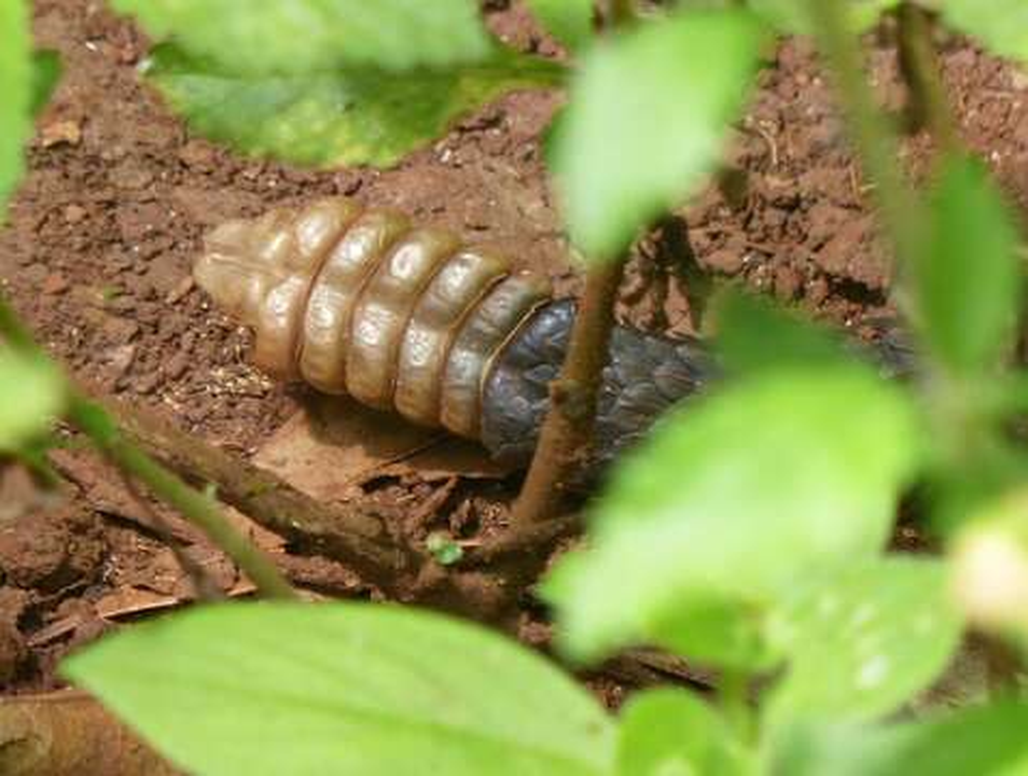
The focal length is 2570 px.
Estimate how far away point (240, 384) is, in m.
0.354
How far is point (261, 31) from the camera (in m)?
0.183
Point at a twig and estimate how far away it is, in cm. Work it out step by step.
Pixel: (279, 503)
Edges: (106, 406), (417, 572)
Size in the image = sqrt((417 - 106)^2 + (572 - 406)^2) = 353 px
Actual size: about 3.6 cm
Distance from the camera = focal length * actual size / size in the image = 2570 * 3.6 / 353 = 26.2 cm
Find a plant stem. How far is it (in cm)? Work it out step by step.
Pixel: (572, 399)
Edges: (535, 522), (619, 257)
Size in the image = sqrt((619 - 535)^2 + (522 - 257)^2) = 278 px
Actual size: about 2.8 cm
Distance from the camera = focal length * actual size / size in the image = 2570 * 2.8 / 278 = 25.9 cm
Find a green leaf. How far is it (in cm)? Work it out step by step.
Pixel: (337, 104)
Edges: (177, 108), (557, 78)
Size in the image = sqrt((557 - 177)^2 + (108 - 78)^2) = 381 px
Actual size: about 3.3 cm
Distance from the camera = focal length * actual size / size in the image = 2570 * 3.3 / 381 = 22.3 cm
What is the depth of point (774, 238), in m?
0.355
